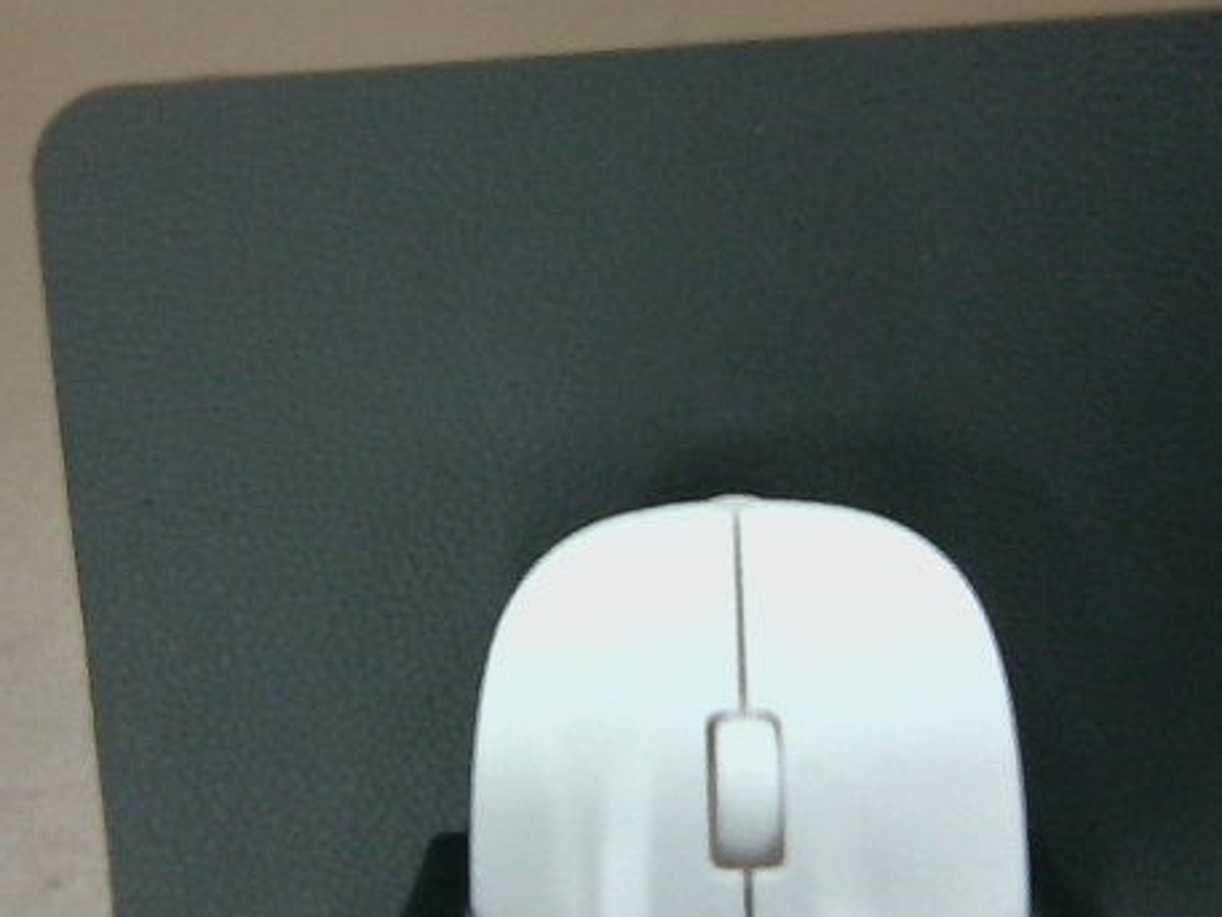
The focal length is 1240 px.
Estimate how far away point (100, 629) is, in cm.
15.8
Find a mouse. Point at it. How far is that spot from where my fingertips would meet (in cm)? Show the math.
Where the fingertips would meet: at (733, 891), depth ≈ 16.0 cm
Mouse: at (752, 832), depth ≈ 12.9 cm
Forward = object depth - fingertip depth = 12.9 - 16.0 = -3.1 cm
Right of the fingertips ≈ 0.0 cm
Down from the fingertips ≈ -1.7 cm
Total distance = √(forward² + right² + down²) = √((-3.1)² + 0.0² + (-1.7)²) = 3.5 cm
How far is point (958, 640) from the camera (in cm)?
13.5
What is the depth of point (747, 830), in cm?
12.9
